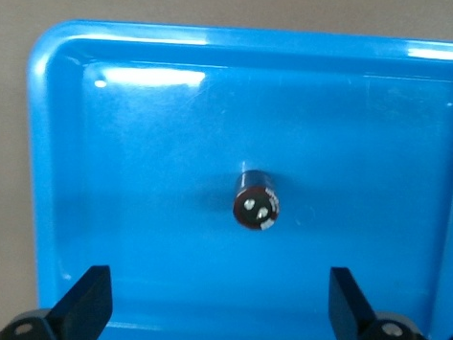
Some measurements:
**Question:** need to line the fingers up with the tray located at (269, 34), which way, left or right? Tell me briefly.
**Answer:** Right!

**Question:** Verify: TCP axis passes within 0.01 meters of the capacitor.
**Answer:** no

**Question:** Relative to the claw's center line in the wrist camera, how far up or down is the tray (m)? Tell me briefly.
**Answer:** Target offset 0.128 meters up.

**Question:** would 0.09 meters of forward travel leave the gripper short of the capacitor
**Answer:** no

**Question:** How far in front of the end effector tip, along its axis, is the tray (m)? Tell me briefly.
**Answer:** 0.085 meters in the pointing direction.

